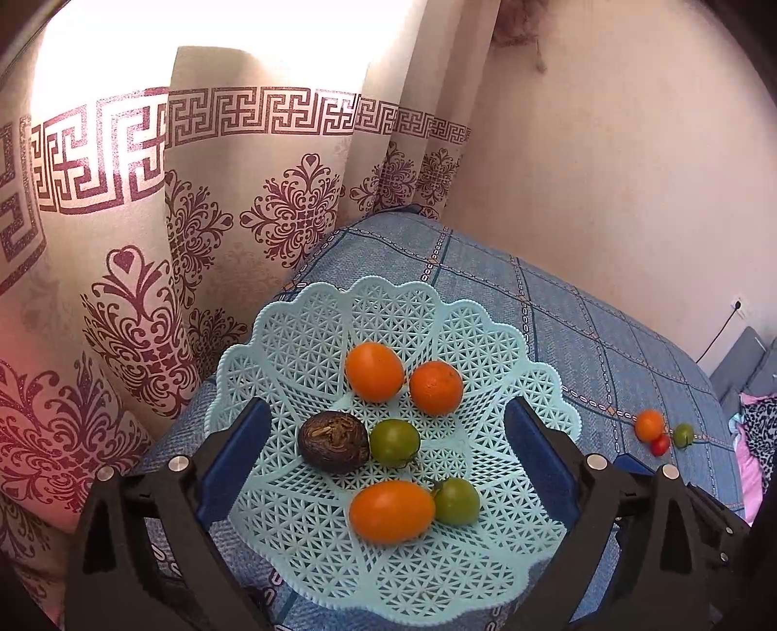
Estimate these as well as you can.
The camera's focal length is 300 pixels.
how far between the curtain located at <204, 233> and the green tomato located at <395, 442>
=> 26.6 cm
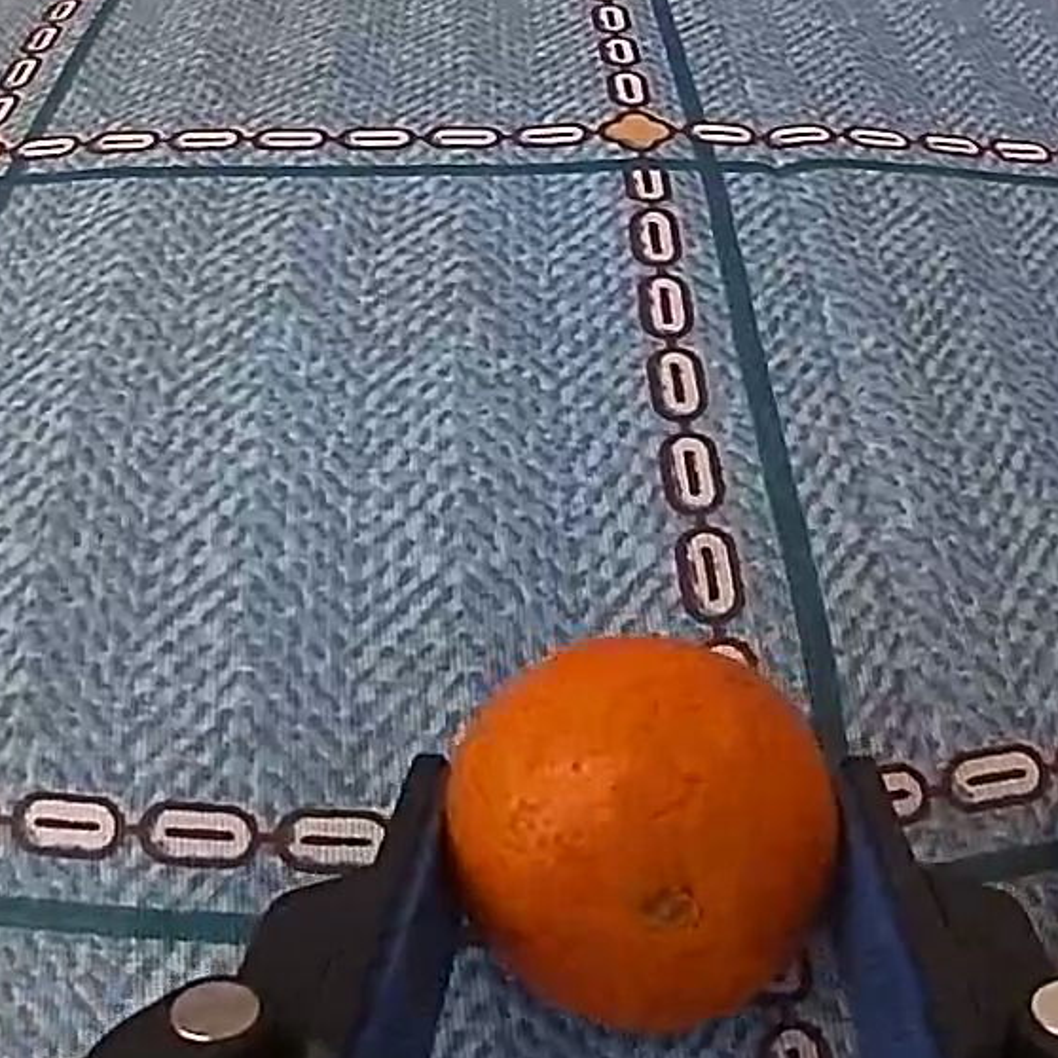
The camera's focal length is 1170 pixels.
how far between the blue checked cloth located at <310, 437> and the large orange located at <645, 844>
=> 8.5 cm
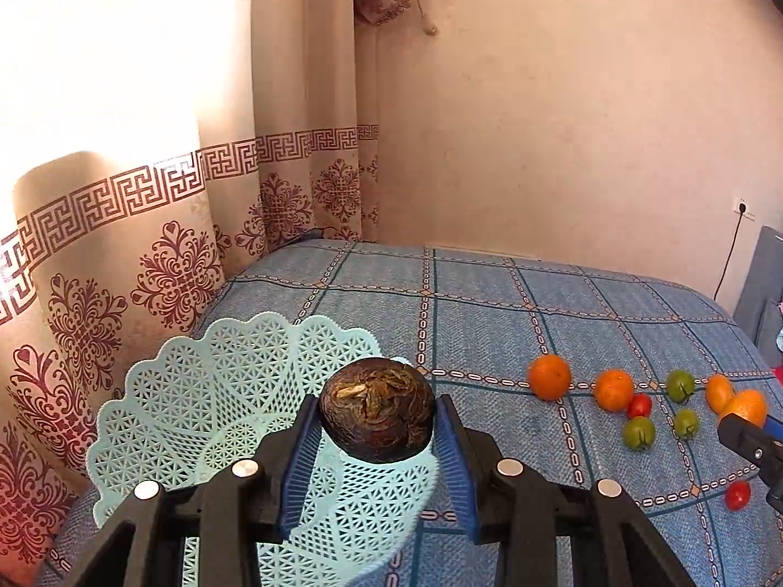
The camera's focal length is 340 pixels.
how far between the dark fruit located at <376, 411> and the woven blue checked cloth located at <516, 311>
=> 31.2 cm
